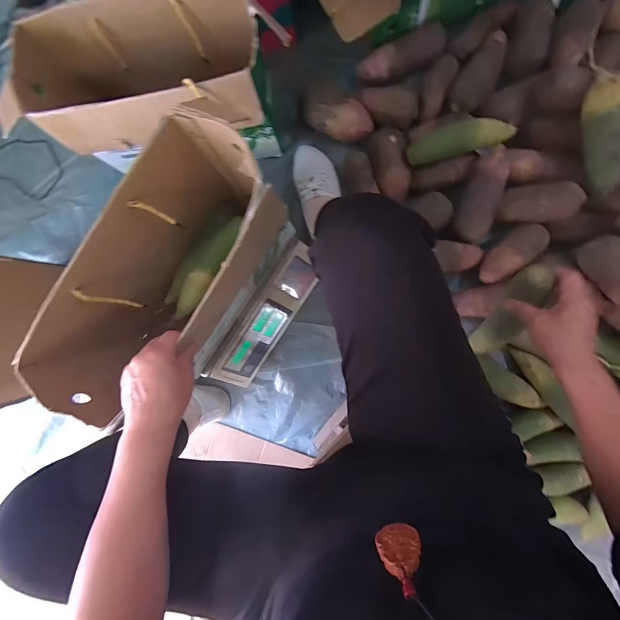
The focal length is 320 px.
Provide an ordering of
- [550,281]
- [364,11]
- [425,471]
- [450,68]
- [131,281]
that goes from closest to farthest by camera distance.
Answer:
[425,471] < [550,281] < [131,281] < [364,11] < [450,68]

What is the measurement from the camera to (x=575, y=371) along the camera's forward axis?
360mm

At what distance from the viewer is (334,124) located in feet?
2.078

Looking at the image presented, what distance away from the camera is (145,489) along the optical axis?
0.308 m

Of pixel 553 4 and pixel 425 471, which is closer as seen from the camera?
pixel 425 471

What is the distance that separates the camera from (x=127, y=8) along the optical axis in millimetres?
488

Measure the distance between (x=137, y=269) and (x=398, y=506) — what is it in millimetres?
462

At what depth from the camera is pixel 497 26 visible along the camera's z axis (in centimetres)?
63.6

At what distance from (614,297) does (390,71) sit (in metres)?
0.612

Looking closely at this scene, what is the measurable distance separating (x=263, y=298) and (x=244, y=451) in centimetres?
37.5

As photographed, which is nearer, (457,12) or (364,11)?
(364,11)

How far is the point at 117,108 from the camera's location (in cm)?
47.2

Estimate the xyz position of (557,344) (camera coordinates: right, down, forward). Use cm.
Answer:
(29.5, 4.1, 37.8)

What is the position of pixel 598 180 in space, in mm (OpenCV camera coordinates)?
(504, -227, 554)

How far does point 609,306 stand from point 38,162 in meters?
1.313

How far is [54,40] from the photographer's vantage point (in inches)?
20.53

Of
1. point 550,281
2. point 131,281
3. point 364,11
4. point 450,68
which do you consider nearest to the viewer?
point 550,281

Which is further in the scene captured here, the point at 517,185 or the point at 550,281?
the point at 517,185

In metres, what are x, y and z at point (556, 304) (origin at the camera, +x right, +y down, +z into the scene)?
(0.313, -0.007, 0.403)

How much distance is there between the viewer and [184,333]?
0.363m

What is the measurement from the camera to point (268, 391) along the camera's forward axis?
0.731 meters

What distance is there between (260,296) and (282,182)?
1.043 ft

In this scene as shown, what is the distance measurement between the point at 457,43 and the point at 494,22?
109mm
